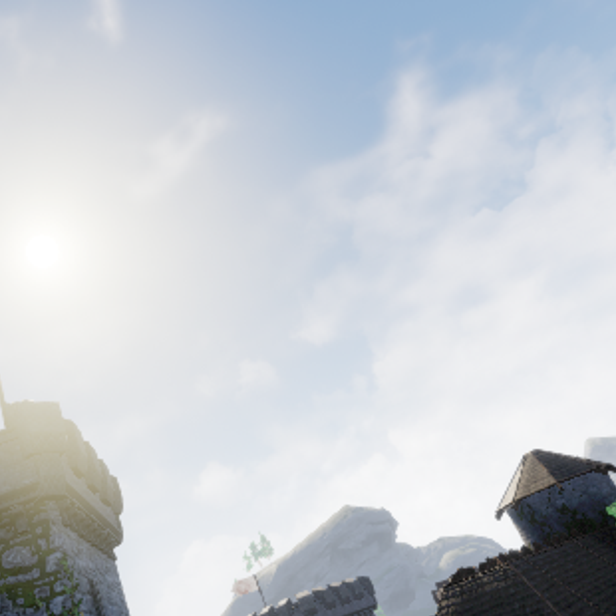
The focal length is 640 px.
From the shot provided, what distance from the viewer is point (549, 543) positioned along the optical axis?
31021 mm

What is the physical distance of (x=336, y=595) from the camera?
63.6 m

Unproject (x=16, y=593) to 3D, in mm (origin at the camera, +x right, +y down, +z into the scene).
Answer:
(-8745, 8682, 17324)

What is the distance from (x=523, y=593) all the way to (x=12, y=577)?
18.4 m

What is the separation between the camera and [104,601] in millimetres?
21558

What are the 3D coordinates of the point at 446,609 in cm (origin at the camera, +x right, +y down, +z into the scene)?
(535, 1237, 2672)

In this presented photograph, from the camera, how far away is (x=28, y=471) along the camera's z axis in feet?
61.4

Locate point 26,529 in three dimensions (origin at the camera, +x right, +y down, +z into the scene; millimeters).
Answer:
(-8744, 6984, 18097)

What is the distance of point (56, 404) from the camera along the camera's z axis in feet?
66.3

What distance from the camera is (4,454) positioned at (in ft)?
62.0

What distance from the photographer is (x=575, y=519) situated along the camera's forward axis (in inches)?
1388

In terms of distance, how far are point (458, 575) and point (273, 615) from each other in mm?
40510

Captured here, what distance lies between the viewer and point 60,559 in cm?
1804

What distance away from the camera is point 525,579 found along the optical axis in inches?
994
